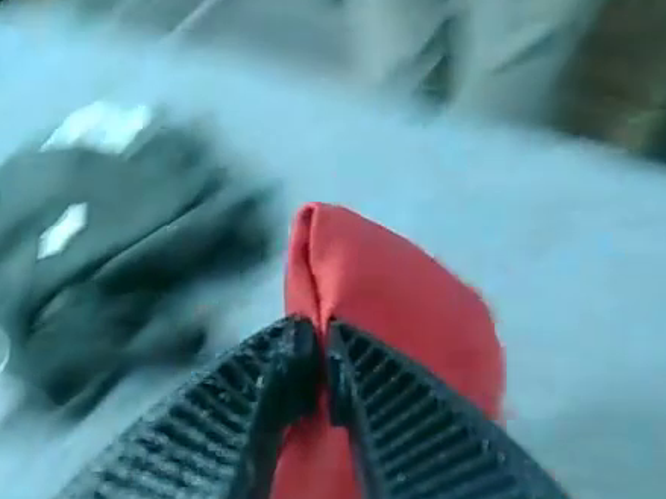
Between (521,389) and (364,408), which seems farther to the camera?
(521,389)

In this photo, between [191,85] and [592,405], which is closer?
[592,405]

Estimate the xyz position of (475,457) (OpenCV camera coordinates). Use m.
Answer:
(0.020, 0.029, 0.096)

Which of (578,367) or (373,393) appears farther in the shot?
(578,367)

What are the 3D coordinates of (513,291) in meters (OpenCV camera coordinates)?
(0.107, 0.025, 0.406)

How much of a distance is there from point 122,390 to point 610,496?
11.46 inches

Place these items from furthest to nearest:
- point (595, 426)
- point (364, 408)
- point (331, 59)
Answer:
point (331, 59)
point (595, 426)
point (364, 408)

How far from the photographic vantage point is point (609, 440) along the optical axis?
0.354m

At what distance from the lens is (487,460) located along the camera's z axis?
96 millimetres

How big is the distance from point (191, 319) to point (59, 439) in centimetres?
10.8

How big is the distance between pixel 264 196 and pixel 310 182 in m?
0.034

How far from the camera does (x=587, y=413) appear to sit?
363 millimetres

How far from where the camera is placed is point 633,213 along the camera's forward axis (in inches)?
16.03

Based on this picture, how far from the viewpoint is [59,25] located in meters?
0.684

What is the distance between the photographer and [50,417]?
1.487 feet

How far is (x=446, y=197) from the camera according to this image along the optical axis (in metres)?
0.449

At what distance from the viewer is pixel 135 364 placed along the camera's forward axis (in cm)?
44.5

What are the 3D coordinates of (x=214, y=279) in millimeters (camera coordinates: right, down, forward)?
(-79, 20, 462)

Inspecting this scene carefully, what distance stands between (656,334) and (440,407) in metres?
0.313

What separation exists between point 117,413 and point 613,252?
317mm

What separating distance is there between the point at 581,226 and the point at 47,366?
340 mm

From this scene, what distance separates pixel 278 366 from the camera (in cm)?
12.1

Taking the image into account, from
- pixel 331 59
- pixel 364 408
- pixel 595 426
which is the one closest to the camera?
pixel 364 408
